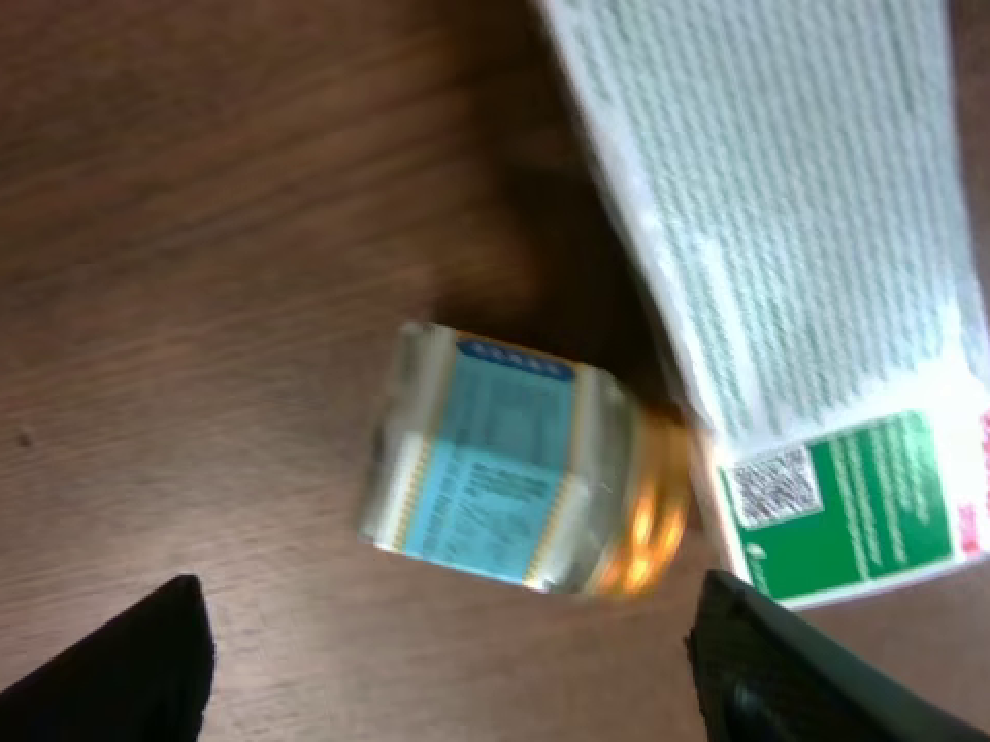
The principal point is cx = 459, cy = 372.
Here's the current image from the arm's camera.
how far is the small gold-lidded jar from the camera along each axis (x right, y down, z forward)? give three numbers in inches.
0.4, 0.6, 4.1
